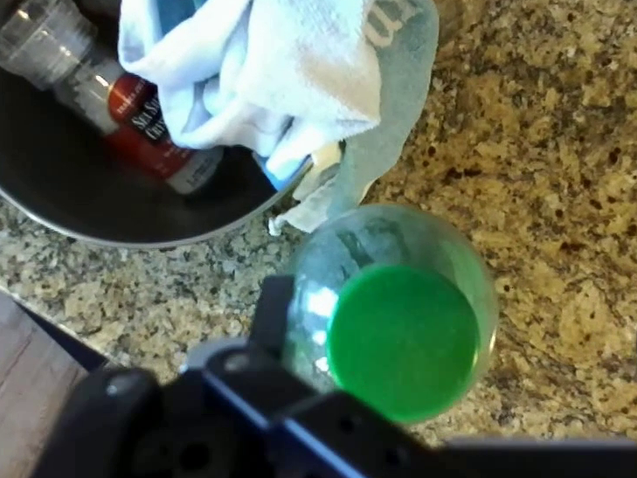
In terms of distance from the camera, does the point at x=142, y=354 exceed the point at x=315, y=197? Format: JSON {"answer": true}
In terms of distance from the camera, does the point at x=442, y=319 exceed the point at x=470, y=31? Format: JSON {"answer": false}
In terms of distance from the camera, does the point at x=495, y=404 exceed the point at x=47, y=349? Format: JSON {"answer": false}
